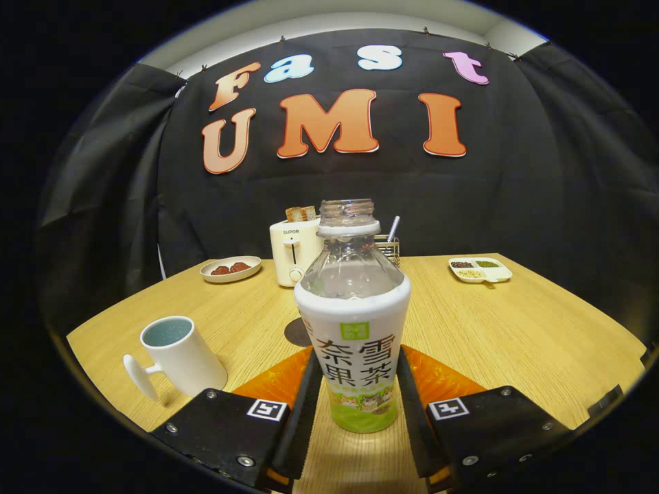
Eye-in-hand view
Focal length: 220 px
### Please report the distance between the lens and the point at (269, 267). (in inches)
25.3 inches

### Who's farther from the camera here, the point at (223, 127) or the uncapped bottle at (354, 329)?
the point at (223, 127)

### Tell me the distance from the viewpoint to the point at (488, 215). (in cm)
59.9 centimeters

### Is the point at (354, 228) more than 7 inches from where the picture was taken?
nope

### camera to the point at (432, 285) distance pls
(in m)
0.445 meters

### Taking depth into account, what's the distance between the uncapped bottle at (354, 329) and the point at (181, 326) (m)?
0.241 meters

